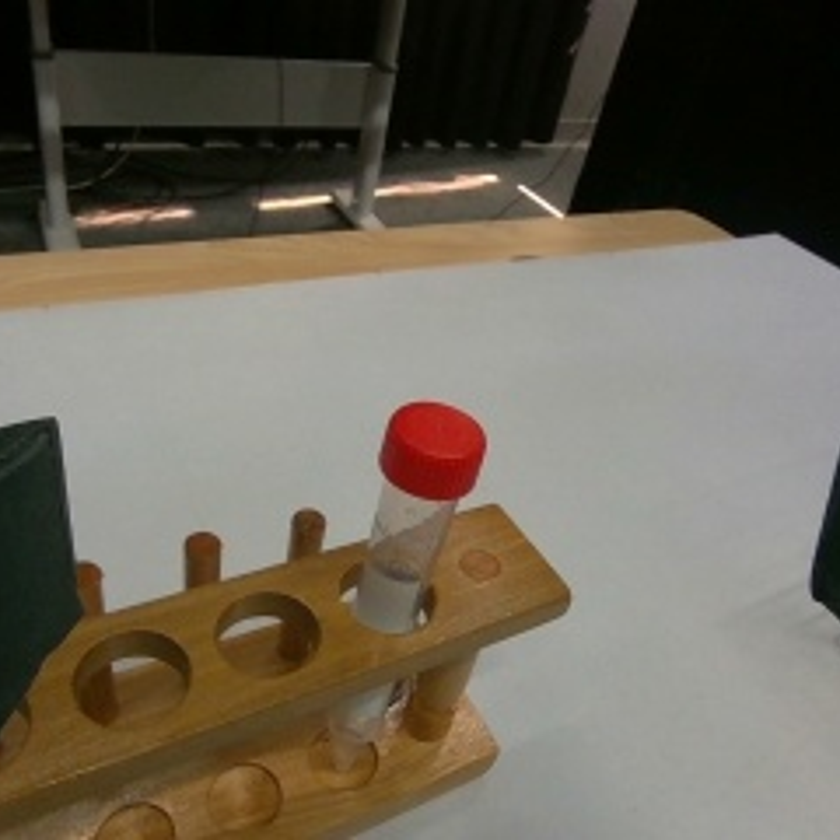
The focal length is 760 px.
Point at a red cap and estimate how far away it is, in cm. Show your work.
Location: (435, 435)
Endpoints: (388, 440), (479, 463)
Size in the image = √((479 - 388)² + (463 - 440)²) = 94 px
Actual size ≈ 1.9 cm
Depth = focal length × actual size / size in the image = 760 × 1.9 / 94 = 15.4 cm
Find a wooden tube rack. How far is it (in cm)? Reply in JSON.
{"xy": [162, 740], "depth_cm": 14.4}
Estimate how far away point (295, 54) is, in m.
2.11
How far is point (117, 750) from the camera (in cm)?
14.1
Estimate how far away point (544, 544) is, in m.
0.32
